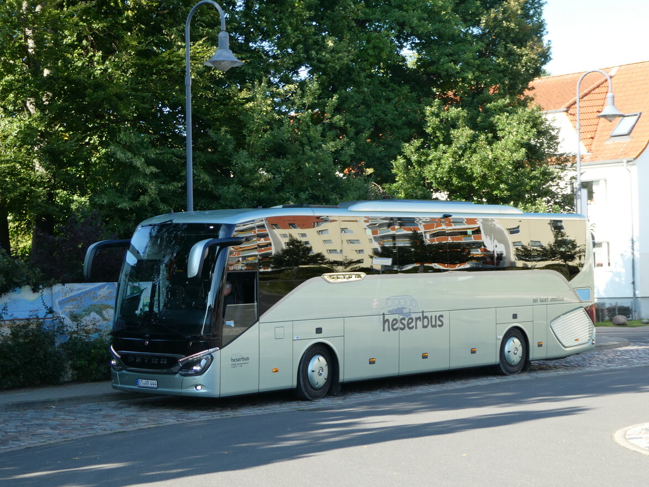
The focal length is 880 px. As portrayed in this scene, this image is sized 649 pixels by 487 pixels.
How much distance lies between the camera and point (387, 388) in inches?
669

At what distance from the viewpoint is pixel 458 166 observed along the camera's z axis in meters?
31.1

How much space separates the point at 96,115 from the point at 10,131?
267 centimetres

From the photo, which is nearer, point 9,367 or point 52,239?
point 9,367

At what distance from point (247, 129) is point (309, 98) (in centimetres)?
266

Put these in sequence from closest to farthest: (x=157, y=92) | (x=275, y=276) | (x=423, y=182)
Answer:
(x=275, y=276)
(x=157, y=92)
(x=423, y=182)

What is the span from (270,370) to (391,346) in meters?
3.00

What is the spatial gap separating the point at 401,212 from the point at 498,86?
17.8 metres

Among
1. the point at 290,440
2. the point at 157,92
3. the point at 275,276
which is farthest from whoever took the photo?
the point at 157,92

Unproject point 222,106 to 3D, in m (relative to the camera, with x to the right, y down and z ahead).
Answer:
(-3.13, -4.19, 26.96)

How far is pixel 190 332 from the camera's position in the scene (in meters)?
13.3

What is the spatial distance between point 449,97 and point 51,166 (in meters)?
16.1

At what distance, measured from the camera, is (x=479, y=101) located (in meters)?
33.1

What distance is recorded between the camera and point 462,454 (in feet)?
30.1

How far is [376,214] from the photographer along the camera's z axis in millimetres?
16189

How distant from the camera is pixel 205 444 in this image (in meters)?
10.2

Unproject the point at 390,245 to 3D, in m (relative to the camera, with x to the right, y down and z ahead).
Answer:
(1.21, 0.05, 16.21)

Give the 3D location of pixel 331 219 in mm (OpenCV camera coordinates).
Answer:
(130, -419, 15430)

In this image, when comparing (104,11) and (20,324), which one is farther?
(104,11)

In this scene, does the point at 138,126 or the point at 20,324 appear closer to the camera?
the point at 20,324

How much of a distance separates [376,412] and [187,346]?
3012 millimetres

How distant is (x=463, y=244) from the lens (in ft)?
57.7

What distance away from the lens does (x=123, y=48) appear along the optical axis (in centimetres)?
2578
